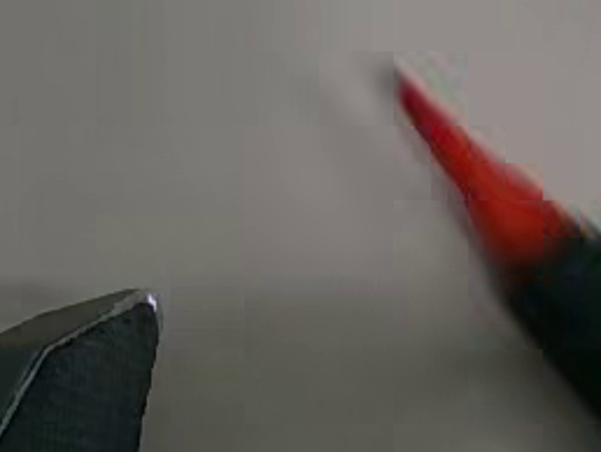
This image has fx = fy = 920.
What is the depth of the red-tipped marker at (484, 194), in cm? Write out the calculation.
Physical size ~ 2.7 cm
Edge pixels: (407, 117), (546, 256)
Size in pixels = sqrt((546 - 407)**2 + (256 - 117)**2) = 197 px
Depth = focal length * physical size / size in pixels = 920 * 2.7 / 197 = 12.6 cm
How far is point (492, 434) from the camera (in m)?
0.114
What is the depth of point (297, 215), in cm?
12.0
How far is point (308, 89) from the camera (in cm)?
12.6
